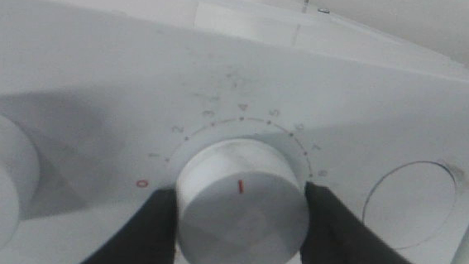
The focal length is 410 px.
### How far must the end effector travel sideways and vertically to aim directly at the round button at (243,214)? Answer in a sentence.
Pointing the fingers straight at the round button at (243,214) calls for a shift of 0.1 centimeters to the right and 0.8 centimeters up.

